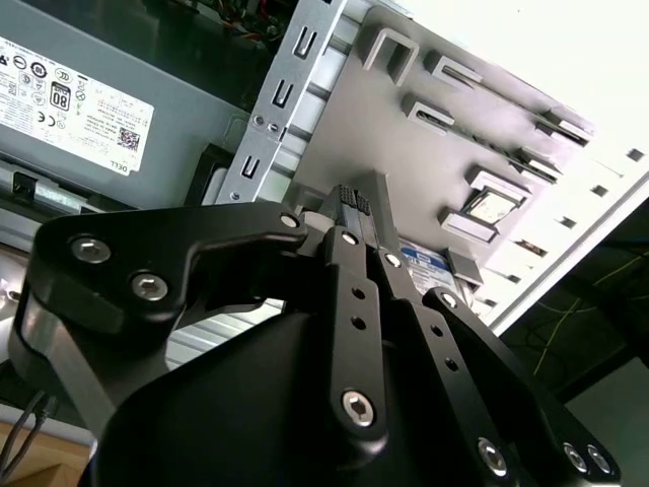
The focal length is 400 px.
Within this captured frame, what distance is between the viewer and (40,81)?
0.608 ft

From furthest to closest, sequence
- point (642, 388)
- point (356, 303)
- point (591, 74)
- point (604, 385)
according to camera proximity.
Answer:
point (604, 385) → point (642, 388) → point (591, 74) → point (356, 303)

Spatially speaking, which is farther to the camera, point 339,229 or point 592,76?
point 592,76

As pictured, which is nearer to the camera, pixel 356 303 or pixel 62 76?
pixel 356 303

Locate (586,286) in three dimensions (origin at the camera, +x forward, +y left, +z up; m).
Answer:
(1.408, -0.934, -0.160)

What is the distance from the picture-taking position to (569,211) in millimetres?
388

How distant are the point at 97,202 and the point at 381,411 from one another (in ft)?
0.66

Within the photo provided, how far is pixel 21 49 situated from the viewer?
0.584 feet

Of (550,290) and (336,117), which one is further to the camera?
(550,290)

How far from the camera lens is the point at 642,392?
1.53m

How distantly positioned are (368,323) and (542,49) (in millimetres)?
323

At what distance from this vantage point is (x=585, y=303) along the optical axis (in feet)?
4.79

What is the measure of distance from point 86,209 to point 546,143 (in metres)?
0.35

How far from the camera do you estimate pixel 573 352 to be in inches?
63.11

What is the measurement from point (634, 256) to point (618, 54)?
1345mm

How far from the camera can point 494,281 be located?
43.9 cm

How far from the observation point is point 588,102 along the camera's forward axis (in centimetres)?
33.1

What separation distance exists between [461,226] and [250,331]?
1.112 feet

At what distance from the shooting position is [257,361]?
0.07m

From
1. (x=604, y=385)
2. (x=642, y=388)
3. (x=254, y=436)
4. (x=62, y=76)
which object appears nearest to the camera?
(x=254, y=436)

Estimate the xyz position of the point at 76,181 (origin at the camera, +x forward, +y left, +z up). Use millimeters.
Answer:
(212, 132, 32)

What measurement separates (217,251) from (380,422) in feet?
0.17

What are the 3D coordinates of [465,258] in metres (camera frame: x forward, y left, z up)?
(0.409, -0.146, -0.017)
